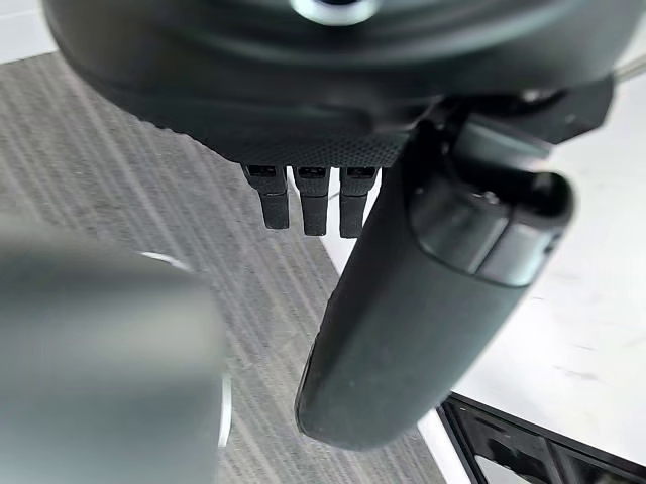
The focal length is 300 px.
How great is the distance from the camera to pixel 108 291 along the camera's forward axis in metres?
0.087

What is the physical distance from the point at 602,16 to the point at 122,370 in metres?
0.112

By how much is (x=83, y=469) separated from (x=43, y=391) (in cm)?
1.8

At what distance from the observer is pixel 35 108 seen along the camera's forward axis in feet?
1.641

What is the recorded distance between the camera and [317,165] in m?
0.089

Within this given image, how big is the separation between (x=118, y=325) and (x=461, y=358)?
0.087 m

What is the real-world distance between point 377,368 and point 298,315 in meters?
0.613

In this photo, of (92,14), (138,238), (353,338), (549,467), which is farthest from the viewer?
(138,238)

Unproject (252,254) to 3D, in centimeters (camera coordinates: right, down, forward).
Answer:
(-17.4, -0.2, 63.5)

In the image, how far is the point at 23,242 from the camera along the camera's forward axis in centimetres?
8.9

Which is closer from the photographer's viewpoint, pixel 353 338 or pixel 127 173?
pixel 353 338

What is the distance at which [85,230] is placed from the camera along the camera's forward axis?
519 millimetres

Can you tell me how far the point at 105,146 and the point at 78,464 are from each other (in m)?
0.647

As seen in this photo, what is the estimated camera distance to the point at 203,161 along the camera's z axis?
61.0cm

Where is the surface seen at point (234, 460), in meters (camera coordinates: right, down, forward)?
(-0.194, 0.397, 0.580)

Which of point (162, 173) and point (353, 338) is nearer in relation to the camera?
point (353, 338)

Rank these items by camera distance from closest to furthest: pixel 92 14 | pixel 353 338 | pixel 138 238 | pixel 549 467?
pixel 92 14 < pixel 353 338 < pixel 549 467 < pixel 138 238

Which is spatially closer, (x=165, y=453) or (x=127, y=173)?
(x=165, y=453)

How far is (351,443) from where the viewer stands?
8.2 centimetres

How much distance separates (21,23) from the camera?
1.347 feet

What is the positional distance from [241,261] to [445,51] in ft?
2.042

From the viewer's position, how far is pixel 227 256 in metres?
0.615

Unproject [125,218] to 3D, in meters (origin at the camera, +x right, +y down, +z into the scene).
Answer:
(-0.379, -0.067, 0.546)
